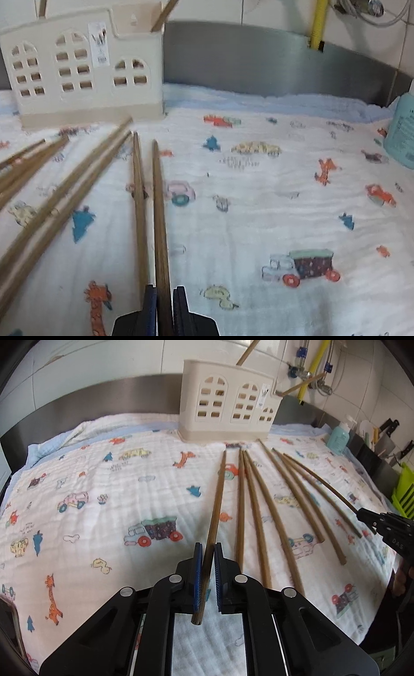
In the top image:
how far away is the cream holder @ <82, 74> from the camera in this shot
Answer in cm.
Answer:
approximately 27.1 cm
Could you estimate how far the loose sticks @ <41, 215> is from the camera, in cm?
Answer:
approximately 17.3 cm
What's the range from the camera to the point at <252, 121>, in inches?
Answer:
approximately 13.4 in
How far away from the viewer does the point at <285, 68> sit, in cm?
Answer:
approximately 41.7 cm
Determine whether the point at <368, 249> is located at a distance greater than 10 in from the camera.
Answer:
no
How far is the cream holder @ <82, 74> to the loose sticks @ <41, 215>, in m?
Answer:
approximately 0.173 m
